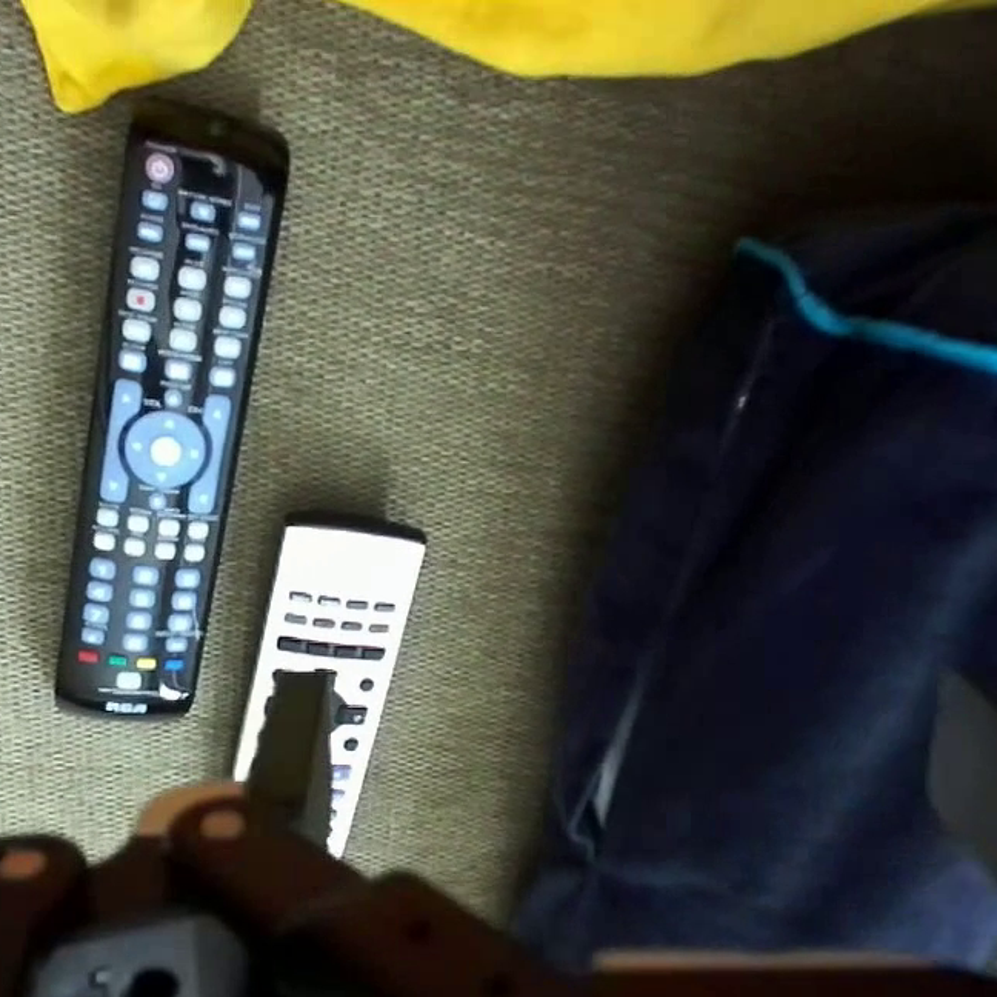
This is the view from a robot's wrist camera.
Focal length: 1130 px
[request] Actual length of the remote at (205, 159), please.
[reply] 20 cm
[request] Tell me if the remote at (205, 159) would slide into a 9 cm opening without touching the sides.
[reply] yes
